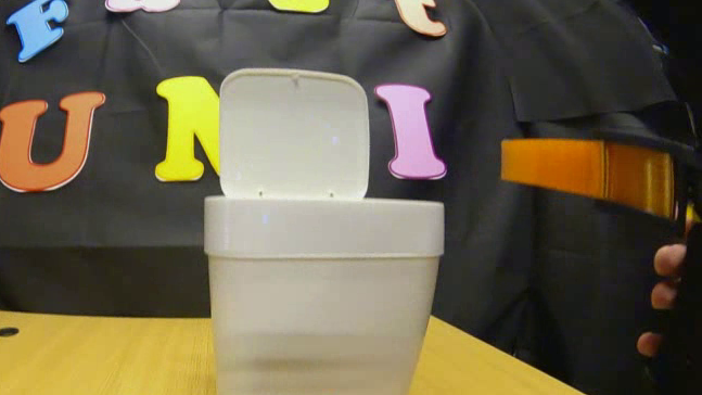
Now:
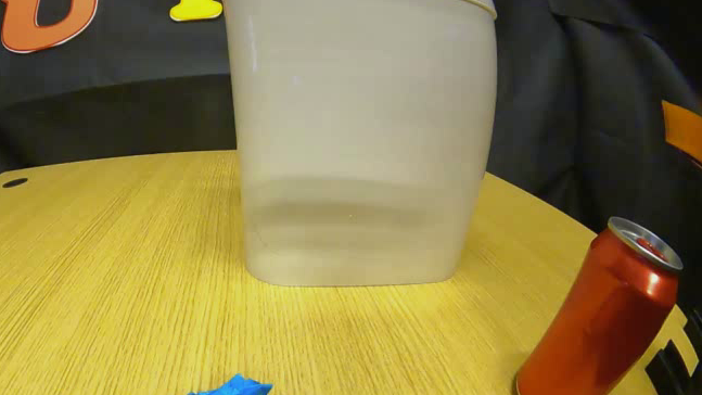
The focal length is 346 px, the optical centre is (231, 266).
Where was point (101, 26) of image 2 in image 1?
[91, 175]
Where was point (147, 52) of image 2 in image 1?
[132, 213]
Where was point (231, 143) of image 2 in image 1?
[206, 307]
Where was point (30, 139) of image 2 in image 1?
[21, 285]
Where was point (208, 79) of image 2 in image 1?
[187, 247]
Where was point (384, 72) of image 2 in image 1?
[331, 337]
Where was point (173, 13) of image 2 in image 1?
[158, 171]
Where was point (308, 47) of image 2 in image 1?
[272, 324]
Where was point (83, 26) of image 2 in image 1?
[73, 173]
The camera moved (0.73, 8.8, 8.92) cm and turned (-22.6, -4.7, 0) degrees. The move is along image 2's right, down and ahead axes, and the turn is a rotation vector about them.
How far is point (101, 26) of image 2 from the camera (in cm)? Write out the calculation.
Match in image 1: (91, 175)
Lens distortion: too large to triangulate
Depth ≈ 55.6 cm
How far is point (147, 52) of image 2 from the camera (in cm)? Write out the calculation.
Match in image 1: (132, 213)
Lens distortion: too large to triangulate
Depth ≈ 59.2 cm
